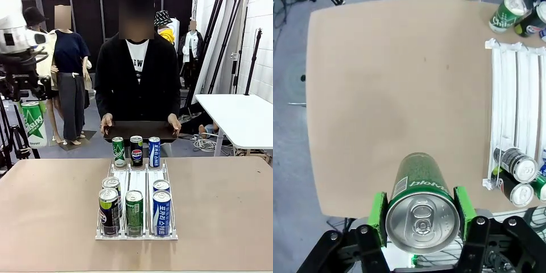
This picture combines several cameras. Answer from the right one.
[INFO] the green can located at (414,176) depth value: 0.157 m.
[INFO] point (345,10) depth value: 0.457 m.
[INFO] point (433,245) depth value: 0.122 m.
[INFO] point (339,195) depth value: 0.545 m.
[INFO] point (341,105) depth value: 0.501 m.
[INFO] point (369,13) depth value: 0.458 m.
